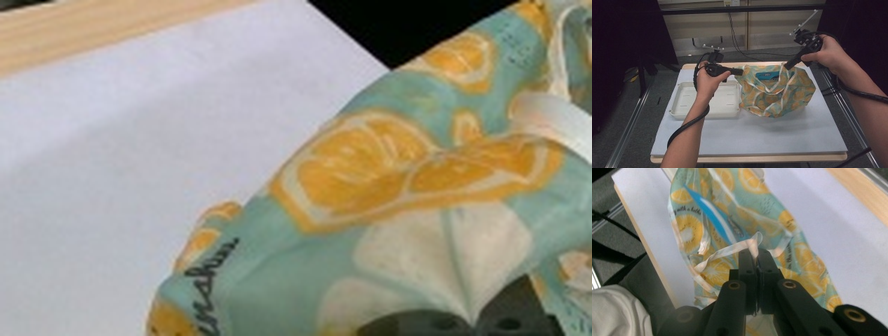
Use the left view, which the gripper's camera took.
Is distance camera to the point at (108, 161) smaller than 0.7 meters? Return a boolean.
True

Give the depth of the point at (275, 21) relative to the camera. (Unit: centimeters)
About 56.9 centimeters.

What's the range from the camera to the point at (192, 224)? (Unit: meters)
About 0.394 meters.

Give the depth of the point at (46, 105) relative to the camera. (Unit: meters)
About 0.421 meters.

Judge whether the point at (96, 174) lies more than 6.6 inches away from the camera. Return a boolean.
True

